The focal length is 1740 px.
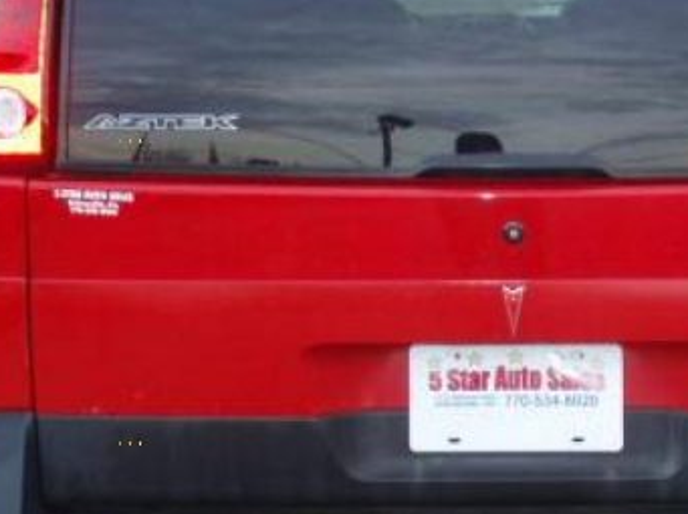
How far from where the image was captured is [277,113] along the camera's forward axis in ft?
9.80

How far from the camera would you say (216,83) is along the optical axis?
9.85ft

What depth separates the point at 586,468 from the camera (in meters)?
2.96

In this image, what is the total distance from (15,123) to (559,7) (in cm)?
95

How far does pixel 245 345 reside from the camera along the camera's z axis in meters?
2.98

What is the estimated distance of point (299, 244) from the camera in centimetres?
295

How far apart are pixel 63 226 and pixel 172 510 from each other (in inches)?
20.7

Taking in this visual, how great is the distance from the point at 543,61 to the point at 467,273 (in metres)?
0.39

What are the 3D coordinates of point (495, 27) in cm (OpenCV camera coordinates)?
(26, -39, 296)

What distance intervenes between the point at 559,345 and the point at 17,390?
3.08 ft

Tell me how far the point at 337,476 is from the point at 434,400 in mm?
213

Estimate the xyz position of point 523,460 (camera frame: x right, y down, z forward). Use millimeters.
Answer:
(308, 350, 2961)

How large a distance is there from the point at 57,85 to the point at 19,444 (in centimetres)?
62

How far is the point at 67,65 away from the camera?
3044 millimetres

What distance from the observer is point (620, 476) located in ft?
9.69

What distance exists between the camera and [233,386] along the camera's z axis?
2989 millimetres

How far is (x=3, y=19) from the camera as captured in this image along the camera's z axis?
3.08m

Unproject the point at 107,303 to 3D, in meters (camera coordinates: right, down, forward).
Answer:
(-0.40, 0.08, 3.01)
